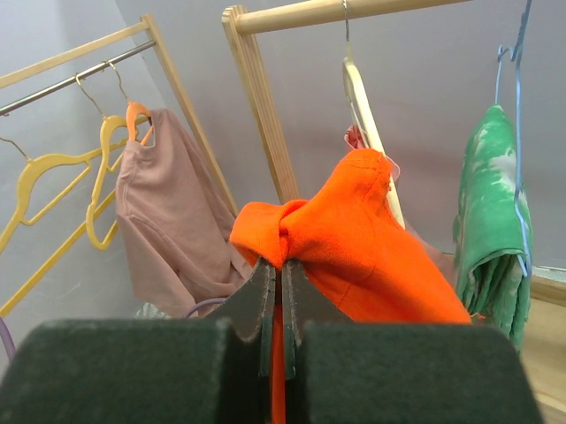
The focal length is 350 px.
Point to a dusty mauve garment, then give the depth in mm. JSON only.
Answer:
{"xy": [172, 212], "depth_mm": 693}

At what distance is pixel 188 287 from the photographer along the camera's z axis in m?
0.714

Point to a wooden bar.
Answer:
(355, 11)

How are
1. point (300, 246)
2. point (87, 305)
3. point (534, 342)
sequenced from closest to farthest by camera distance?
point (300, 246)
point (534, 342)
point (87, 305)

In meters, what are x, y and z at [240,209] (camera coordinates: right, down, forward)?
(-0.135, -0.019, 1.089)

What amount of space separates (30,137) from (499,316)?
2.832 feet

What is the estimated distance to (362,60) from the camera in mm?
630

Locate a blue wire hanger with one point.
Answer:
[517, 88]

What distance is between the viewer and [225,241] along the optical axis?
0.930 metres

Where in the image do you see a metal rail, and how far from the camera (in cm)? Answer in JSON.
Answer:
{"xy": [62, 84], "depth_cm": 55.7}

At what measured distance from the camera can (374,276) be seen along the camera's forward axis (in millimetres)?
136

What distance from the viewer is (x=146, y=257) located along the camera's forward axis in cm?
57.8

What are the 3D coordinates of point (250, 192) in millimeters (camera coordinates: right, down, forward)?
(-96, -70, 1024)

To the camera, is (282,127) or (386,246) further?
(282,127)

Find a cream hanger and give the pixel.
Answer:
(368, 115)

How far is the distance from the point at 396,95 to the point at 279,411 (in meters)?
0.652

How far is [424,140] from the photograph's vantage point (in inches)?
26.22

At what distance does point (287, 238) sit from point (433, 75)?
22.71 inches

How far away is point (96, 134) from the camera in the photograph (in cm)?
79.7

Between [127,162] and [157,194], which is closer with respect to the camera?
[127,162]

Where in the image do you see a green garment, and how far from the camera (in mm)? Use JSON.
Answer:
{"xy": [491, 220], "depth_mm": 382}

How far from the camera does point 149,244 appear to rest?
0.590 metres

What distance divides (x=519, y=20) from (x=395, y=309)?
545 mm
